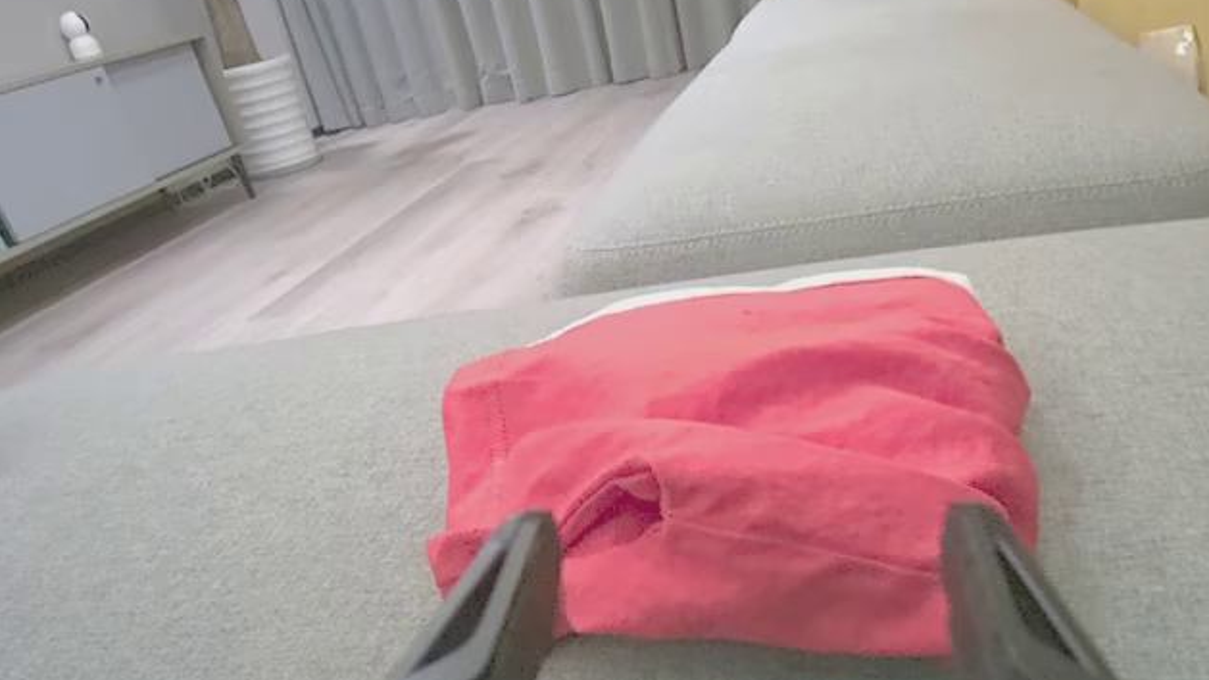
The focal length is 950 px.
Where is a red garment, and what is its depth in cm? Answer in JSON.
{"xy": [748, 437], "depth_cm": 21.7}
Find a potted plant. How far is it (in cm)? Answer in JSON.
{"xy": [279, 120], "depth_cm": 331.7}
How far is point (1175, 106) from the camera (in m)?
0.735
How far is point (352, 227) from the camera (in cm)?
247.9
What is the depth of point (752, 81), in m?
1.037
